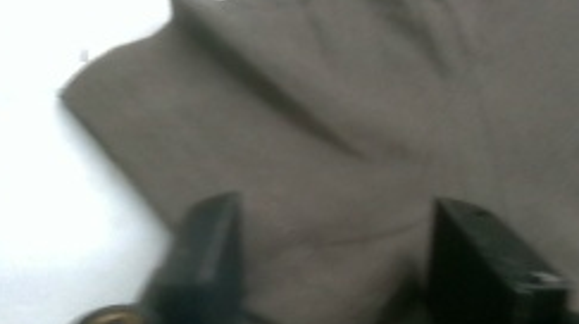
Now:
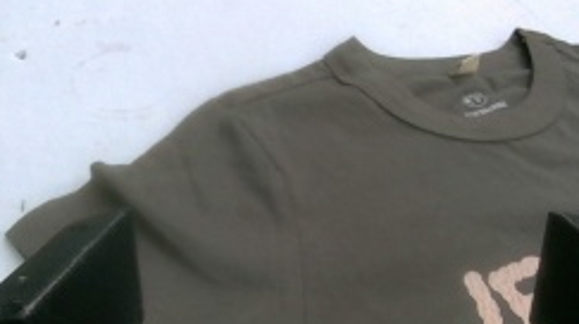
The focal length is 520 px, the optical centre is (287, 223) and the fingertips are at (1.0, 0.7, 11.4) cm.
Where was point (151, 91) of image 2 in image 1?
out of view
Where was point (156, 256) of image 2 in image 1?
[268, 116]
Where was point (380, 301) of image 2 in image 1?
out of view
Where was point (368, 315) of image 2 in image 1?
out of view
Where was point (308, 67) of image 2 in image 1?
out of view
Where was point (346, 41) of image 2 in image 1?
out of view
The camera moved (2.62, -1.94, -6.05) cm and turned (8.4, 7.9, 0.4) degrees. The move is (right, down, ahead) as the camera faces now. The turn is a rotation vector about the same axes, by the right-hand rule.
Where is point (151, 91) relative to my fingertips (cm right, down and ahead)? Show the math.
Same point in image 1: out of view, so can't triangulate
Depth ≈ 25.3 cm
Right of the camera = (x − centre x) × depth / focal length = (151 − 287) × 25.3 / 520 = -6.6 cm
Down from the camera = (y − centre y) × depth / focal length = (91 − 223) × 25.3 / 520 = -6.4 cm
From the fingertips = (right, down, depth) − fingertips = (-6.6, -6.4, 25.3) − (1.0, 0.7, 11.4) = (-7.6, -7.1, 13.9) cm
If I closed now, would that point be between the fingertips? no
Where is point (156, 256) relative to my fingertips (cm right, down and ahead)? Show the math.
Same point in image 1: (268, 116)
Lens distortion: small
Without the rotation = (268, 116) rotated by (-8.4, -7.9, -0.4) degrees = (196, 193)
Parallax in y = 193 − 256 = -63 px
Pixels from centre = 193 − 223 = -30 px
Depth = (focal length × move down − pixels from centre × move ahead) / parallax = (520 × (-1.94) − (-30) × (-6.05)) / (-63) = (-1008.8 − 181.5) / (-63) = -1190.3 / (-63) = 18.9 cm
Right of the camera = (x − centre x) × depth / focal length = (156 − 287) × 18.9 / 520 = -4.8 cm
Down from the camera = (y − centre y) × depth / focal length = (256 − 223) × 18.9 / 520 = 1.2 cm
From the fingertips = (right, down, depth) − fingertips = (-4.8, 1.2, 18.9) − (1.0, 0.7, 11.4) = (-5.8, 0.5, 7.5) cm
If I closed now, would that point be between the fingertips? no
